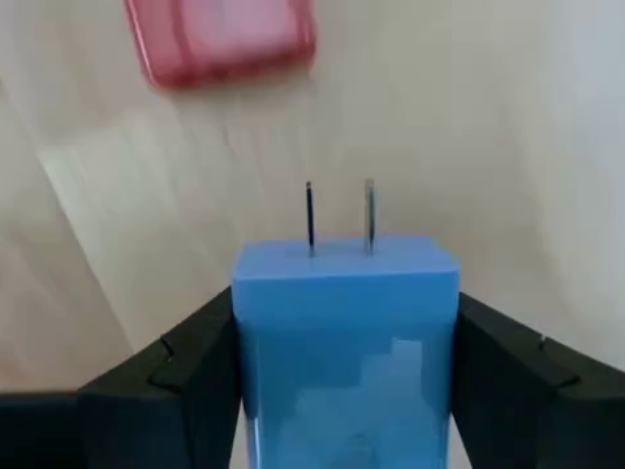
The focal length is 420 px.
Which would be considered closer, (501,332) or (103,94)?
(501,332)

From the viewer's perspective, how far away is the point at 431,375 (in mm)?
85

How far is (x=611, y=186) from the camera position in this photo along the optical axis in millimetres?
147

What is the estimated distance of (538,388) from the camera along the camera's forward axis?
63 millimetres

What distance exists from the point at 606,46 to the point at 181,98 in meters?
0.141

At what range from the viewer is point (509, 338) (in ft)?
0.245

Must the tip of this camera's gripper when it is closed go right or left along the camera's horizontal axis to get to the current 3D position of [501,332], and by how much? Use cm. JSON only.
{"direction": "right", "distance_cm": 2.6}

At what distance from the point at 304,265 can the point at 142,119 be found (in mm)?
83

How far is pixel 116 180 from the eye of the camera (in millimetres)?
136

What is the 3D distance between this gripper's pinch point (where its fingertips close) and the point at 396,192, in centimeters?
5.0

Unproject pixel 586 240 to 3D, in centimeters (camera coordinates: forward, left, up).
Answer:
(14.9, -9.6, -0.2)

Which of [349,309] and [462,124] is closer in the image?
[349,309]

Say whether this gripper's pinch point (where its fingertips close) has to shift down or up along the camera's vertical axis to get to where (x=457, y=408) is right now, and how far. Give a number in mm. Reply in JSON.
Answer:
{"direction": "down", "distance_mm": 18}

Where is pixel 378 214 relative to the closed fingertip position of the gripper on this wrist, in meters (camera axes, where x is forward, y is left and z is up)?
(0.033, -0.014, 0.025)

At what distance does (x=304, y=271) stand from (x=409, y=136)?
0.079 meters

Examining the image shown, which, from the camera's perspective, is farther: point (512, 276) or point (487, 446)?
point (512, 276)

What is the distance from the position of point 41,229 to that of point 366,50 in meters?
0.121

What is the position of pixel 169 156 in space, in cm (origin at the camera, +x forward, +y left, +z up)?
(13.6, 4.6, 2.5)

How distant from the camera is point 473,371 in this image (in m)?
0.081

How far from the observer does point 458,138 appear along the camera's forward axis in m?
0.141

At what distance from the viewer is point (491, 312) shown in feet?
0.287

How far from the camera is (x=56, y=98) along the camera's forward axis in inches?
5.17

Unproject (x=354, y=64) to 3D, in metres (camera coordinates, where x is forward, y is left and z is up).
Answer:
(0.136, -0.014, 0.055)

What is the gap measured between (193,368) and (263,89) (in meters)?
0.098

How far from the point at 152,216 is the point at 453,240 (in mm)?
102
